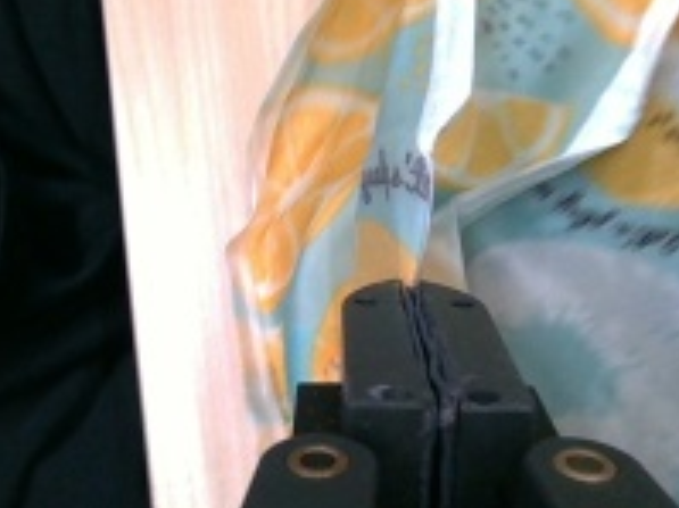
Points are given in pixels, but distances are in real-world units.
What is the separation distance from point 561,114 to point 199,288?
0.099m

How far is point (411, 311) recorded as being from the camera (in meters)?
0.101

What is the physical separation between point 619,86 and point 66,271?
20.9 centimetres

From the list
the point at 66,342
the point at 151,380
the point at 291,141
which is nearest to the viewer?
the point at 291,141

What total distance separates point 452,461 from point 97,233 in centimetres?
23.6

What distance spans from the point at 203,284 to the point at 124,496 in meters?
0.090

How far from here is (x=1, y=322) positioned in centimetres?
25.6

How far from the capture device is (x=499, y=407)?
7.6 cm

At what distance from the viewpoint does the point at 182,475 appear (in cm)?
17.2

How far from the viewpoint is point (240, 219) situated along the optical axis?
0.198 m

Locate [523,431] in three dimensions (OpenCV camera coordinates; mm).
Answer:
(19, 18, 76)

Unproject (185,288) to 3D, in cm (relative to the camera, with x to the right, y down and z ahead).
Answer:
(-4.0, 0.9, 19.2)

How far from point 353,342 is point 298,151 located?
70mm

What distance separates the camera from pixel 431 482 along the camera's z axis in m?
0.079

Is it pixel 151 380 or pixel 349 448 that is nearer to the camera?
pixel 349 448

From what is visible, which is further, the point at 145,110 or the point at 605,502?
the point at 145,110

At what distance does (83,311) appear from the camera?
0.889ft

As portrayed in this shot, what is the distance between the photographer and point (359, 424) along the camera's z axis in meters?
0.077

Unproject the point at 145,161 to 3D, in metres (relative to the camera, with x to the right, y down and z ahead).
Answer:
(-0.054, -0.026, 0.208)

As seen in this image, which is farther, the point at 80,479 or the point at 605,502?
the point at 80,479

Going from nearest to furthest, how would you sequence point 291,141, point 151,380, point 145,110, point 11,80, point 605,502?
point 605,502 → point 291,141 → point 151,380 → point 145,110 → point 11,80

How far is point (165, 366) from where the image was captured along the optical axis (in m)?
0.184
